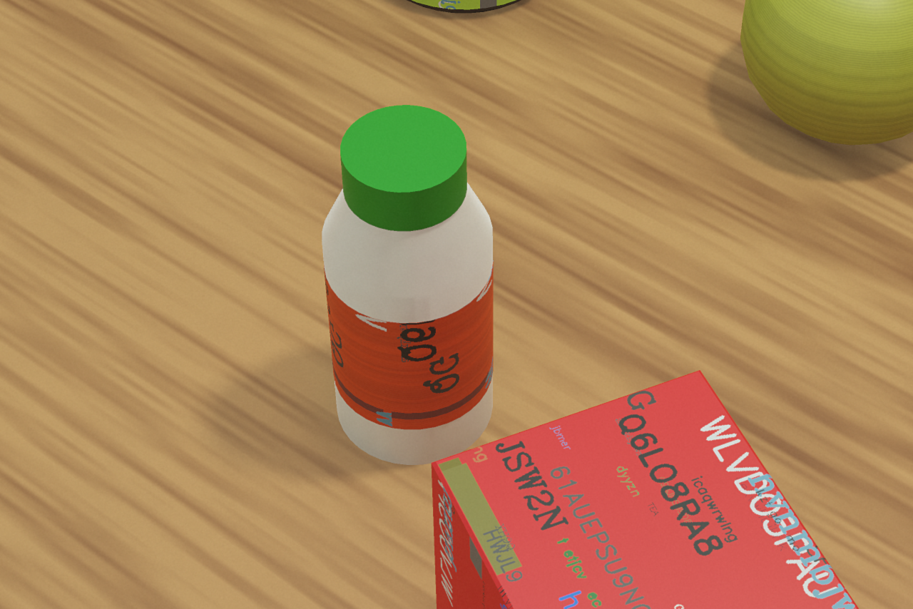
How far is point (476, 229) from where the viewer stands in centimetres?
49.8

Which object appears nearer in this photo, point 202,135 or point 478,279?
point 478,279

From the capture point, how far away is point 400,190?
1.561 ft

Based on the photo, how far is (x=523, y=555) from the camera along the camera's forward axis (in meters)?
0.428

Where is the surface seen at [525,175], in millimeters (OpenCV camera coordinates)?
(21, -39, 615)

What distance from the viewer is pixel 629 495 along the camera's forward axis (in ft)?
1.437

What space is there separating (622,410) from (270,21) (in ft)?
0.847

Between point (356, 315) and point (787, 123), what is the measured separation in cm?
17.2

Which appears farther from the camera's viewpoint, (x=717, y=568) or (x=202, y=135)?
(x=202, y=135)

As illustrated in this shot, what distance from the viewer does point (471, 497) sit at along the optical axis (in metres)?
0.438

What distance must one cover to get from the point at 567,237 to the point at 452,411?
89 mm

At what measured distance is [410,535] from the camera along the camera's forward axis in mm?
527

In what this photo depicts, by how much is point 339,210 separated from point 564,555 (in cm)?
11.4

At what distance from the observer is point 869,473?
0.538 m

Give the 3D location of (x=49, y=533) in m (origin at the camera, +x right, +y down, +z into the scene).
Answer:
(-0.105, 0.059, 0.529)

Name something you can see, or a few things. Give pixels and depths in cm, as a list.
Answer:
- bottle (409, 289): 49.2 cm

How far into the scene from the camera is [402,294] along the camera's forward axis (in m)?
0.493

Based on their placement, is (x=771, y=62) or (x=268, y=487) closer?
(x=268, y=487)
